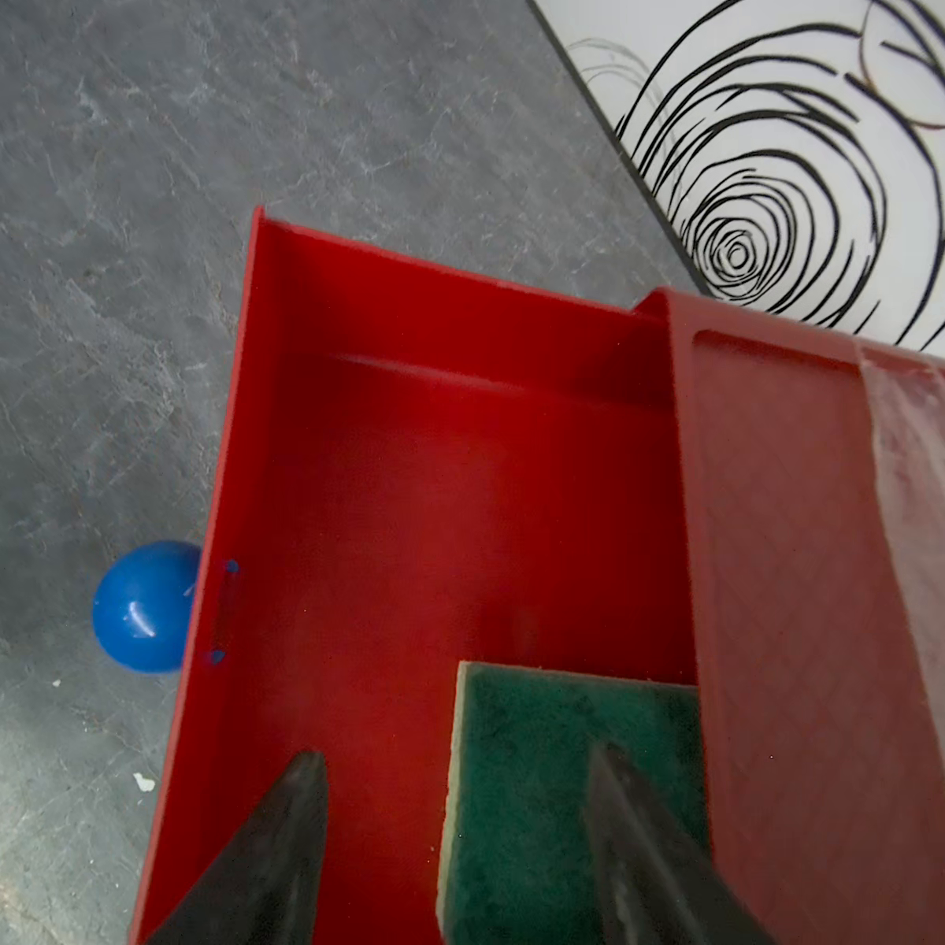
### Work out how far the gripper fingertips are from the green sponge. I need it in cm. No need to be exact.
roughly 7 cm

